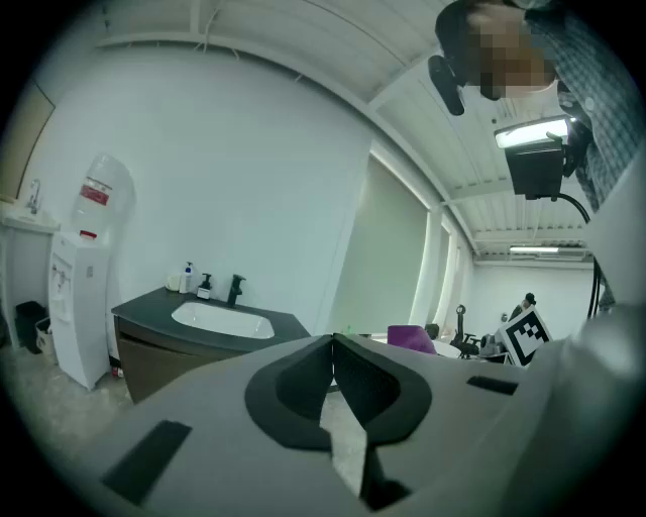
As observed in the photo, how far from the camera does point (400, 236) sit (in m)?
1.848

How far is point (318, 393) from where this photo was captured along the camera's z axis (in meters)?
0.081

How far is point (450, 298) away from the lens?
2576 mm

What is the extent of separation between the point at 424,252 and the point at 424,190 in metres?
0.975

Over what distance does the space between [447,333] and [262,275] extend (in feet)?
12.505

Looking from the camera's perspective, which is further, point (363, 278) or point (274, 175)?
point (363, 278)

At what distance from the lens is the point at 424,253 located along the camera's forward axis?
7.316 feet

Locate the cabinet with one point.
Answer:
(152, 359)

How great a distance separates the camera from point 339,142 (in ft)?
4.009

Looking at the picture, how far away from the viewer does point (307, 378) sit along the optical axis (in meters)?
0.074

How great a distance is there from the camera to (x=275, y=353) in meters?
0.078

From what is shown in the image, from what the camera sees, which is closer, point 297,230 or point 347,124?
point 297,230

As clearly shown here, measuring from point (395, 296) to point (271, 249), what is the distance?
1.584m

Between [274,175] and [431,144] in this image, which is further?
[431,144]

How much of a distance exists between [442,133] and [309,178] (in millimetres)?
1792

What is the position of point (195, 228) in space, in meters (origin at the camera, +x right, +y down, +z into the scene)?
(-0.800, -0.179, 0.734)

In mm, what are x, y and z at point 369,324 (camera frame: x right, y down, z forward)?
(459, 743, 1610)

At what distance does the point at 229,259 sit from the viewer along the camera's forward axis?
2.759 feet
